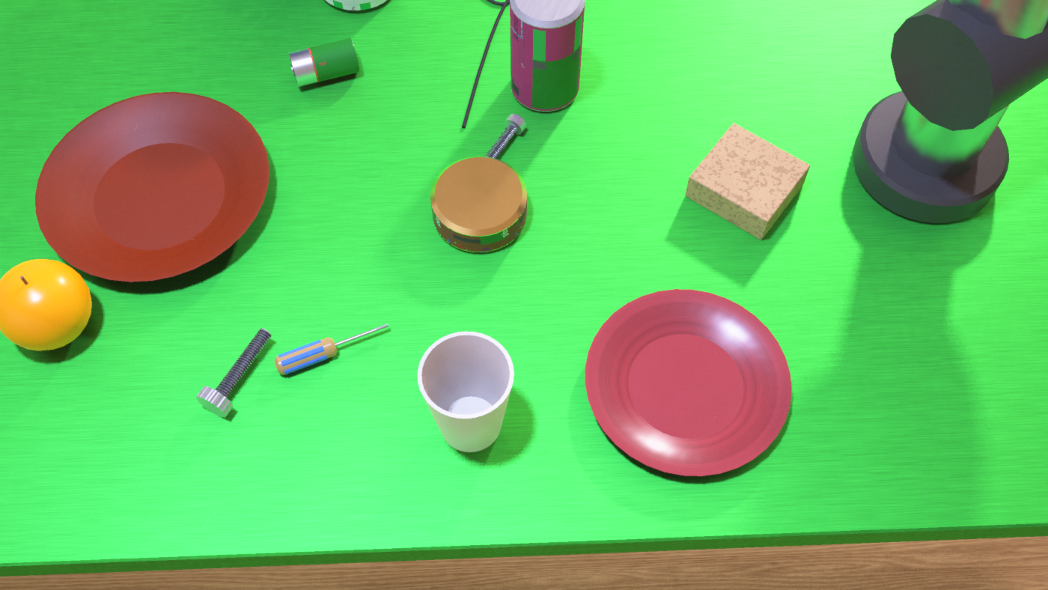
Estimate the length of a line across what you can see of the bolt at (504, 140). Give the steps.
Actual size ≈ 4.7 cm
Opposite edges: (493, 157), (520, 117)
Size in the image = √((520 - 493)² + (157 - 117)²) = 48 px
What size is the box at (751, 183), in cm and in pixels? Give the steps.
Actual size ≈ 8.5 cm
Opposite edges: (705, 156), (788, 204)
Size in the image = √((788 - 705)² + (204 - 156)²) = 96 px
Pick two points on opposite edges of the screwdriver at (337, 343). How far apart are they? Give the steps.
Actual size ≈ 9.8 cm
Opposite edges: (276, 367), (388, 325)
Size in the image = √((388 - 276)² + (367 - 325)²) = 120 px
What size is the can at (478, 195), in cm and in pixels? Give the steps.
Actual size ≈ 8.8 cm
Opposite edges: (478, 156), (478, 251)
Size in the image = 251 - 156 = 95 px
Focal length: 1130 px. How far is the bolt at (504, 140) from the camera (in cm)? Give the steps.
Distance = focal length × actual size / size in the image = 1130 × 4.7 / 48 = 110.6 cm
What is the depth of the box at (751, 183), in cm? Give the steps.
Distance = focal length × actual size / size in the image = 1130 × 8.5 / 96 = 100.1 cm
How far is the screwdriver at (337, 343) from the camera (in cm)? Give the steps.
Distance = focal length × actual size / size in the image = 1130 × 9.8 / 120 = 92.3 cm
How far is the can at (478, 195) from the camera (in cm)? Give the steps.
Distance = focal length × actual size / size in the image = 1130 × 8.8 / 95 = 104.7 cm
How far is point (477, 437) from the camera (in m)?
0.876
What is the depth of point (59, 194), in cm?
101.5
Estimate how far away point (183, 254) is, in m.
0.990
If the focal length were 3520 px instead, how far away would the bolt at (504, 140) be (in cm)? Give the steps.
Distance = focal length × actual size / size in the image = 3520 × 4.7 / 48 = 344.7 cm
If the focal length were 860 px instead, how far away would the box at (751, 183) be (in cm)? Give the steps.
Distance = focal length × actual size / size in the image = 860 × 8.5 / 96 = 76.1 cm
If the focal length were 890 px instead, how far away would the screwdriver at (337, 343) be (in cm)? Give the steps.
Distance = focal length × actual size / size in the image = 890 × 9.8 / 120 = 72.7 cm
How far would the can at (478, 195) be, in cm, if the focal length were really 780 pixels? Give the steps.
Distance = focal length × actual size / size in the image = 780 × 8.8 / 95 = 72.3 cm
